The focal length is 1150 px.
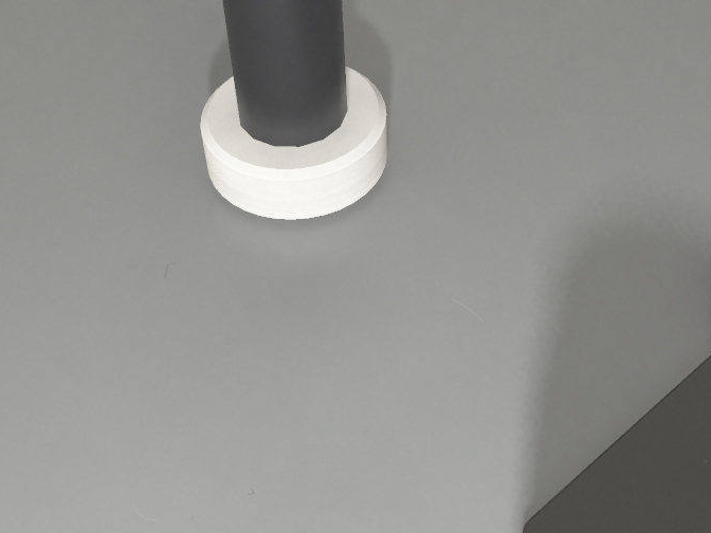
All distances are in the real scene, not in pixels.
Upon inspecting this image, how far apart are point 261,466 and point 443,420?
0.268ft

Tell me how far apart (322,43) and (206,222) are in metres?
0.12

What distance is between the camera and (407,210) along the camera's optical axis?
0.59m

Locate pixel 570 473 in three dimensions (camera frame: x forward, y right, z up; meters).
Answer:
(0.485, 0.090, -0.086)

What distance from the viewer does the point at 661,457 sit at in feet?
1.57

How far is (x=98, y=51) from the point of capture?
2.264ft

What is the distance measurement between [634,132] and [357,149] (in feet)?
0.52

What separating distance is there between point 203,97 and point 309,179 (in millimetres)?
125

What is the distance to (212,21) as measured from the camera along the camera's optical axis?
2.314ft

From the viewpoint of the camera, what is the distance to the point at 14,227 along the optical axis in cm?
59.2

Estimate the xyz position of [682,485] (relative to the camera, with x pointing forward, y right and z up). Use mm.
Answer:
(470, 132, -88)

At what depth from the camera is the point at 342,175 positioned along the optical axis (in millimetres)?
571

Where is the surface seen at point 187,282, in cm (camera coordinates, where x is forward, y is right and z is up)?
(56.3, -8.2, -0.8)

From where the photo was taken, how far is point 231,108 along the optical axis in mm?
596

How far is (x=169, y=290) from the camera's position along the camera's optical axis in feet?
1.84

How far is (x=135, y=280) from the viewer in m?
0.56

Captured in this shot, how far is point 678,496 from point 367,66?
1.037ft

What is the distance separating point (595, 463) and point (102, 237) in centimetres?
27.0
